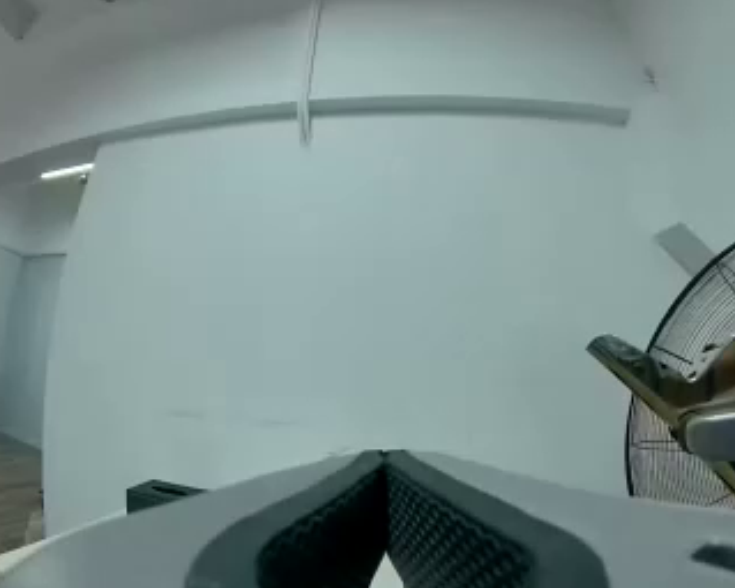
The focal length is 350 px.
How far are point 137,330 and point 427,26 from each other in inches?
66.74

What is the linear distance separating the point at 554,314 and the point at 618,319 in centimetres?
23.4

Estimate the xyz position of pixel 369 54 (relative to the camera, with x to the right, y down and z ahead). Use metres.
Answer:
(0.006, -0.977, 1.245)

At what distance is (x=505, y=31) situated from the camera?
1226mm

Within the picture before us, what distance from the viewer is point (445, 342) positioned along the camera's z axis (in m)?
1.025

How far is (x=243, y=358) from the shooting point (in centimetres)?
107.1

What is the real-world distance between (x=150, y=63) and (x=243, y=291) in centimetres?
138.7

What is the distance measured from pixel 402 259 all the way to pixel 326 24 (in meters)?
1.163

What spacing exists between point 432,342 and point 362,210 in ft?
1.606

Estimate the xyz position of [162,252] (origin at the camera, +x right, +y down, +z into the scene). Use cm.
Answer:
(-76.8, -15.2, 119.3)

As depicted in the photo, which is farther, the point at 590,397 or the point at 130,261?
the point at 130,261

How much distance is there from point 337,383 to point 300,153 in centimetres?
83.4

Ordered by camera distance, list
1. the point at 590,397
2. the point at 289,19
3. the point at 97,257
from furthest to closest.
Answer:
1. the point at 289,19
2. the point at 97,257
3. the point at 590,397

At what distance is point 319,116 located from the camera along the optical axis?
1.260 m

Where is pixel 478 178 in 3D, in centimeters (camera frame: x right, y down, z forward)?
(38.3, -40.0, 113.8)

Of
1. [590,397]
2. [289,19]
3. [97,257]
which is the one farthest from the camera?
[289,19]

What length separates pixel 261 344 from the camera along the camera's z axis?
1075mm

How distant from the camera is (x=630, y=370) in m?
0.198

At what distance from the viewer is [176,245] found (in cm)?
119.3

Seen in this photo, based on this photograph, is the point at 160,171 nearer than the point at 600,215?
No

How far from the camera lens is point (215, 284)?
113.9 centimetres

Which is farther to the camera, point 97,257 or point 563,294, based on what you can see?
point 97,257

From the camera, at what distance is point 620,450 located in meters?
0.898
